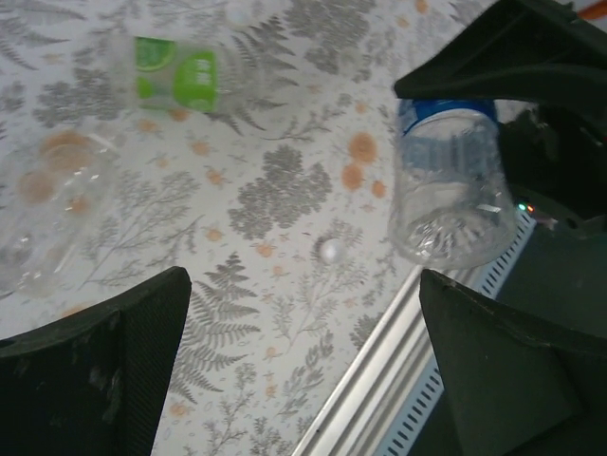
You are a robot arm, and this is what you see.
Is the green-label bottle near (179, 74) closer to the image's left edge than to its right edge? Yes
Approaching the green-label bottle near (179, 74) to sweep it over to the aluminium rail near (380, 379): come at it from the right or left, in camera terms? Left
